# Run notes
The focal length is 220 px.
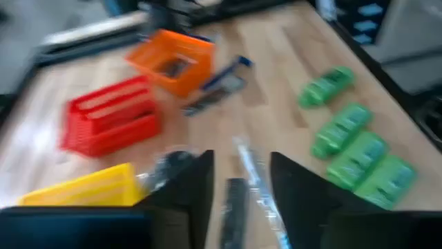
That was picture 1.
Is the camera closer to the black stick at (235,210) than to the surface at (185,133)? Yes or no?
yes
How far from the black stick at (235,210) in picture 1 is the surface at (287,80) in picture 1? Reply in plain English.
Approximately 271 millimetres.
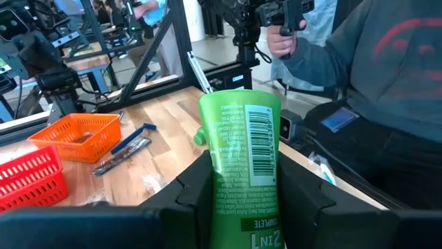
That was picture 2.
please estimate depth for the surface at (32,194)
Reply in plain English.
Around 363 millimetres.
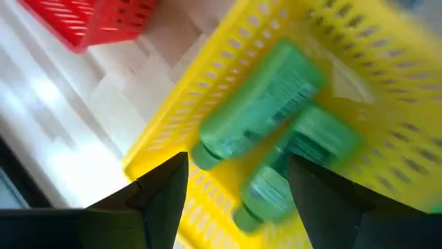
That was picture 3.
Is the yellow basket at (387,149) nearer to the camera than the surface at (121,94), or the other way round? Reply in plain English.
The yellow basket at (387,149) sits closer.
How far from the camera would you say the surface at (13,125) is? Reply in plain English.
295 millimetres from the camera.
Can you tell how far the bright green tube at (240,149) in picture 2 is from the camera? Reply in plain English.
Roughly 86 millimetres.
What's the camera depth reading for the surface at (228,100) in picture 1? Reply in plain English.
Looks like 432 millimetres.
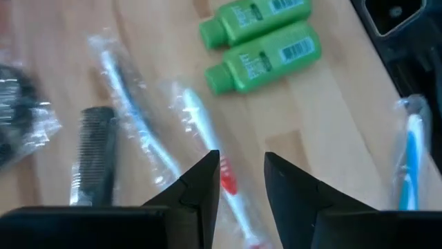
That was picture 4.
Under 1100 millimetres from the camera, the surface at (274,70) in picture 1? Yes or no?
yes
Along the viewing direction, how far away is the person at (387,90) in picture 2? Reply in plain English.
I'd estimate 677 millimetres.
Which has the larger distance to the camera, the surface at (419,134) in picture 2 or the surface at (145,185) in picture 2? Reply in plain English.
I think the surface at (419,134) in picture 2.
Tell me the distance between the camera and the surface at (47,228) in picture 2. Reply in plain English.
34 millimetres, roughly.
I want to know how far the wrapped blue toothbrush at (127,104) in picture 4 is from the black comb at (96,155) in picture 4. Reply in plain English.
That's roughly 52 millimetres.
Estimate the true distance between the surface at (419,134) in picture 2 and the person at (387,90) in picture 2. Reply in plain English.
I'd say 155 millimetres.
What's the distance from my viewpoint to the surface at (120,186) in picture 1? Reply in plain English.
Estimated at 320 millimetres.
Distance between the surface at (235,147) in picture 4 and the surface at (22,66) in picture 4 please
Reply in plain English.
I get 210 millimetres.
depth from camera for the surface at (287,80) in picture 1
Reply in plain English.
That's 439 millimetres.
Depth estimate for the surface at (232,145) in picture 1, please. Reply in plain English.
366 millimetres or so.
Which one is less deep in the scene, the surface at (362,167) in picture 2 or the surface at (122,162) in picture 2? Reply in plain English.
Going with the surface at (122,162) in picture 2.
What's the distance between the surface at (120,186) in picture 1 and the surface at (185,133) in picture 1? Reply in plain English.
I'd say 136 millimetres.
